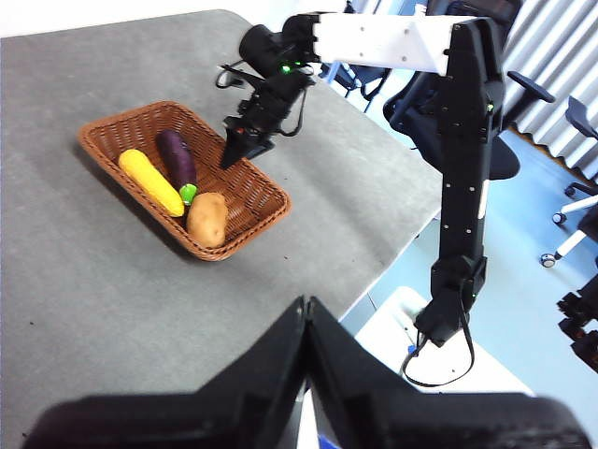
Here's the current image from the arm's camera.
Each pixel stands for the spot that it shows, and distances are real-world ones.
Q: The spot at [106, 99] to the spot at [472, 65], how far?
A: 61.6 centimeters
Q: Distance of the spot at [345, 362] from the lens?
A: 8.9 centimeters
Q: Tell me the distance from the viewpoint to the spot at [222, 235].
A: 61.7 centimeters
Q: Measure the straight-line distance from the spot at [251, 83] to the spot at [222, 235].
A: 21.8 centimeters
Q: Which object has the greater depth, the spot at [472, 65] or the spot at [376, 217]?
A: the spot at [376, 217]
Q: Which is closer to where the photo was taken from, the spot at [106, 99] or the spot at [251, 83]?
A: the spot at [251, 83]
